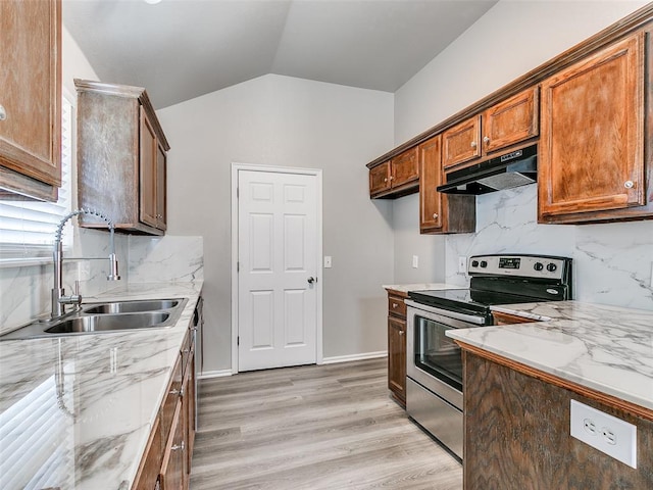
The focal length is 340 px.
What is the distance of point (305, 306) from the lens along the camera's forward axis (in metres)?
3.70

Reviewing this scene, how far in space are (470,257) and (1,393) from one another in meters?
2.67

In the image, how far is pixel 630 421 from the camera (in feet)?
2.78

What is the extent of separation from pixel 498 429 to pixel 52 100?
5.99ft

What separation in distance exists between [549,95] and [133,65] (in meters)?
2.59

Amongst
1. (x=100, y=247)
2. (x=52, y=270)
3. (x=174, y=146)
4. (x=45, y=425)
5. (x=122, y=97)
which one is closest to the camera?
(x=45, y=425)

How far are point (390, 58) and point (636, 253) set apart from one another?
2627mm

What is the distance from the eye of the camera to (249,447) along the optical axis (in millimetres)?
2188

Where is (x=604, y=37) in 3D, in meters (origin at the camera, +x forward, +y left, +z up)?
(1.48, -1.20, 0.90)

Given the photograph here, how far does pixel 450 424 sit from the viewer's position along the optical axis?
6.82ft

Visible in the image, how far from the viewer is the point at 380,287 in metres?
3.97

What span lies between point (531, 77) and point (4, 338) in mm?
2659

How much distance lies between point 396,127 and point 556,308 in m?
2.83

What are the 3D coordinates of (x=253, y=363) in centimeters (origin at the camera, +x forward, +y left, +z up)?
(352, 75, -122)

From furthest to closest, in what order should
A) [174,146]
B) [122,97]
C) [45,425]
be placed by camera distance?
1. [174,146]
2. [122,97]
3. [45,425]

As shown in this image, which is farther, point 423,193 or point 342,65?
point 342,65

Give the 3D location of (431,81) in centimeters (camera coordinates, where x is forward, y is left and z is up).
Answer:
(335, -102, 160)

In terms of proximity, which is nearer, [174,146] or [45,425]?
[45,425]

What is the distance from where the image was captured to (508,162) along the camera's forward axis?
1896mm

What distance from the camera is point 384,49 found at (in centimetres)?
315

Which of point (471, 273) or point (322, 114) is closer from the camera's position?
point (471, 273)

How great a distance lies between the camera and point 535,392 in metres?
1.10

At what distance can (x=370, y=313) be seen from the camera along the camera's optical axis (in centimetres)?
393
